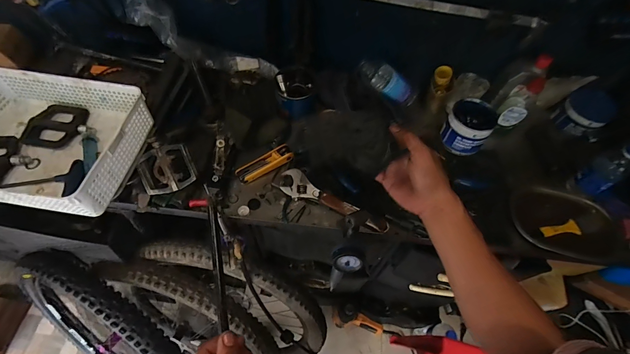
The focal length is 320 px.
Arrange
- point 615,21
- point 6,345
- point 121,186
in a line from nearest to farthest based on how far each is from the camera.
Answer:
point 121,186 < point 615,21 < point 6,345

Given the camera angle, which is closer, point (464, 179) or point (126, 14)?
point (126, 14)

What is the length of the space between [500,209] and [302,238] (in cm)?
43.8

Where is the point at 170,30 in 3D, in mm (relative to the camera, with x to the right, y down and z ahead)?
(-314, -317, 687)

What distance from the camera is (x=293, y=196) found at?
658 millimetres

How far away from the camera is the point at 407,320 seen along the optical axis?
1204 millimetres

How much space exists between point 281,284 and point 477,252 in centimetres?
54.4

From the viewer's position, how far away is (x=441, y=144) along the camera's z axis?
77.7 cm

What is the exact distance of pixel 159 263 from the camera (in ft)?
2.667

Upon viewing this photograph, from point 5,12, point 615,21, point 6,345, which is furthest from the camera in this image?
point 6,345

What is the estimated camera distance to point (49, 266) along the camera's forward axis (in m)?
0.774

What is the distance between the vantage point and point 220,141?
612mm

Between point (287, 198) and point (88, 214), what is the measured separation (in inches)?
13.74

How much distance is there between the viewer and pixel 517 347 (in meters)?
0.377

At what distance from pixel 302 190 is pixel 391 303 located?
83.2 cm

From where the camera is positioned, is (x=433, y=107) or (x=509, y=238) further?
(x=433, y=107)

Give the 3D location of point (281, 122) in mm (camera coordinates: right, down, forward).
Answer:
(-81, -130, 761)

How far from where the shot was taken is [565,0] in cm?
63.1

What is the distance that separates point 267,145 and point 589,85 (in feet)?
2.693

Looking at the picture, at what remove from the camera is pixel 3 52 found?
2.549 feet

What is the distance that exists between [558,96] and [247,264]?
0.935 meters

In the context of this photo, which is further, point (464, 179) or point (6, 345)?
point (6, 345)

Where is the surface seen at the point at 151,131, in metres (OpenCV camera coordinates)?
(-0.330, -0.091, 0.639)
